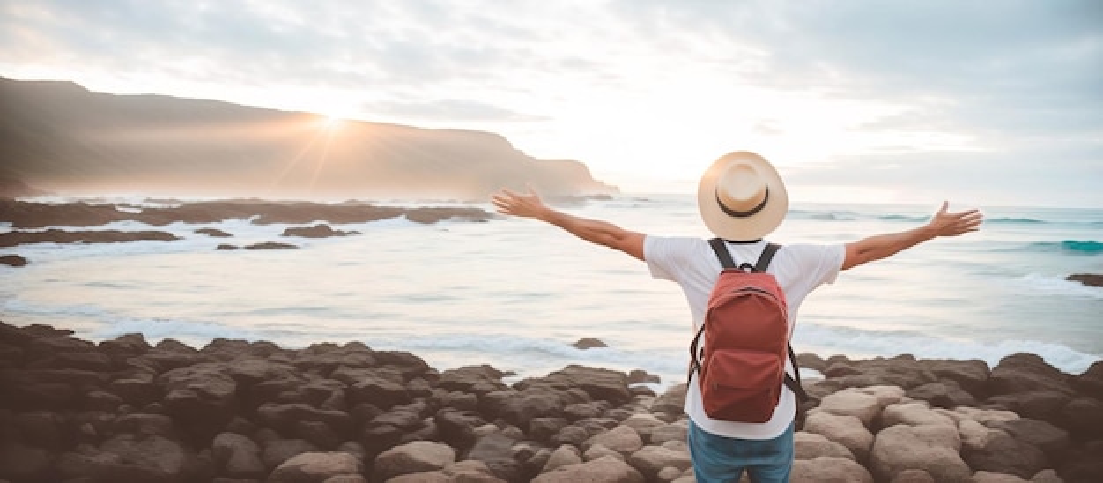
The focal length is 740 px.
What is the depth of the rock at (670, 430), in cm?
557.0
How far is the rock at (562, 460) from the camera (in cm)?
500.0
